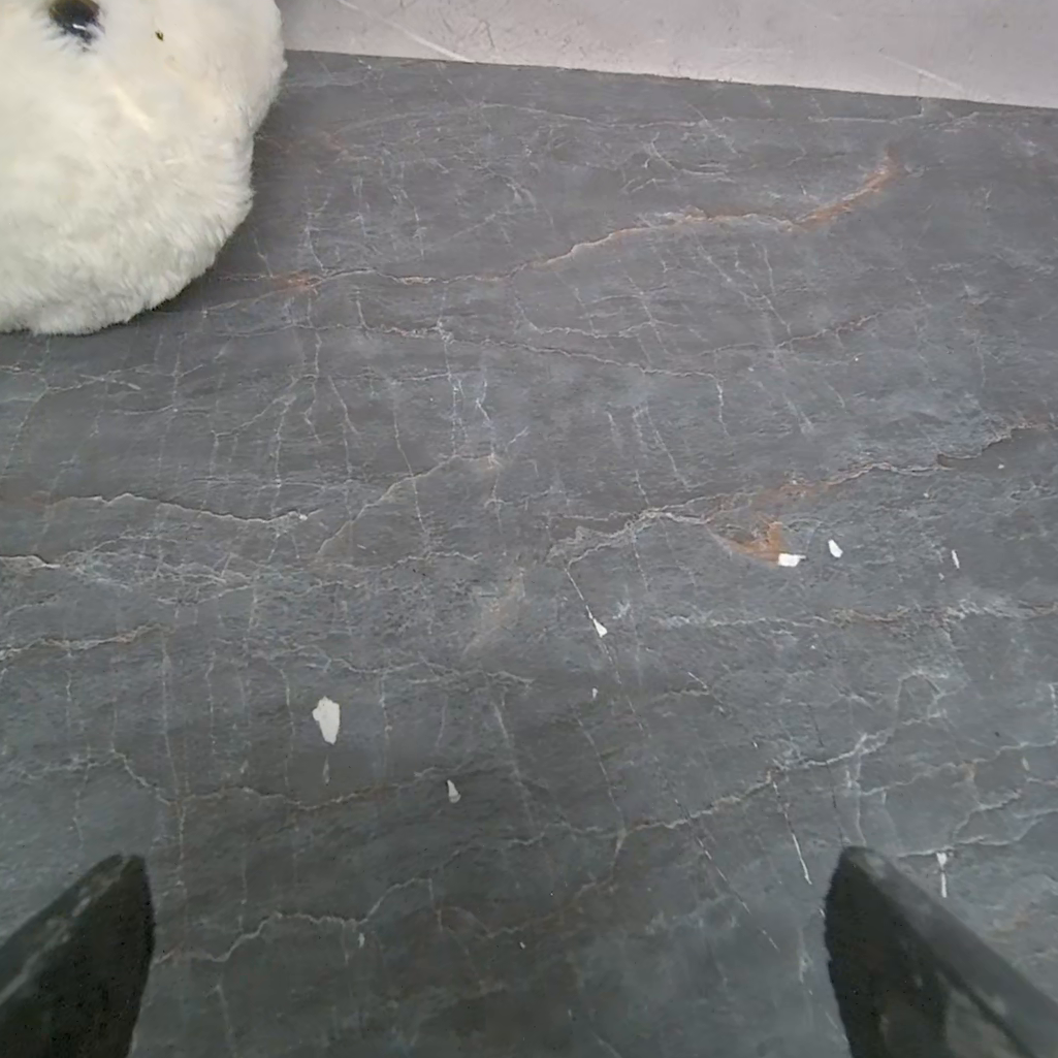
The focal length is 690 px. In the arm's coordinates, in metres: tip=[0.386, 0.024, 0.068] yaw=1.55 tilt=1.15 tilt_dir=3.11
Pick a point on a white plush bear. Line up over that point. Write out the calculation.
White plush bear: at (50, 62)
Spot straight below the gripper: (476, 964)
Error right in the image ≈ -0.115 m
Error up in the image ≈ 0.181 m
Image right, in the arm's axes = (cos(yaw), sin(yaw)) = (cos(1.55), sin(1.55)) = (0.021, 1.000)
Image up, in the arm's axes = (-sin(yaw), cos(yaw)) = (-1.000, 0.021)
Move = error right × image right + error up × image up = -0.115 × (0.021, 1.000) + 0.181 × (-1.000, 0.021) = (-0.183, -0.111) m
New position = tip + move = (0.386, 0.024) + (-0.183, -0.111) = (0.203, -0.087) m
Length of the move = √((-0.183)² + (-0.111)²) = 0.214 m
Already lined up (within 0.02 m)? 0.214 ≥ 0.02, so no
